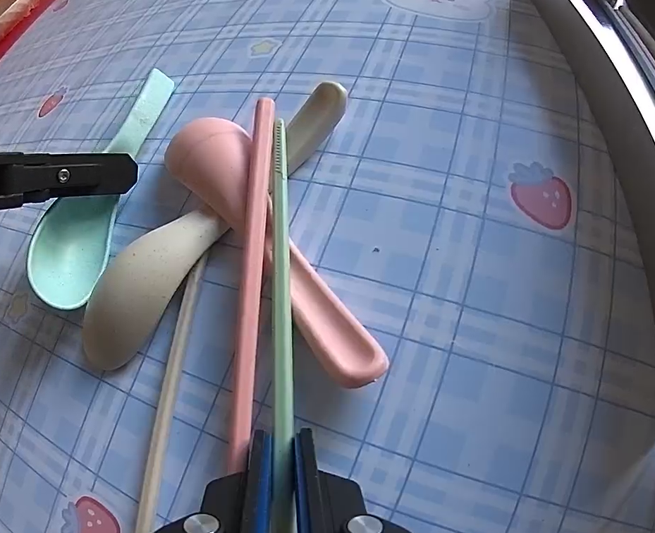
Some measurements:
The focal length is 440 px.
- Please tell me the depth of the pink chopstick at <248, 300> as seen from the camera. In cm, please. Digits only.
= 13.8
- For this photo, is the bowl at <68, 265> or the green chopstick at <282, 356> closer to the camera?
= green chopstick
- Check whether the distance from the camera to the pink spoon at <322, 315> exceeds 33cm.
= No.
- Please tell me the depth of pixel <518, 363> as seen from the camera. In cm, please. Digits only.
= 12.5
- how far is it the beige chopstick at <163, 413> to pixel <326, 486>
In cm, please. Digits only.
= 7.4
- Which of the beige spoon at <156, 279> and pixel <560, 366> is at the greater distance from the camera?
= beige spoon at <156, 279>
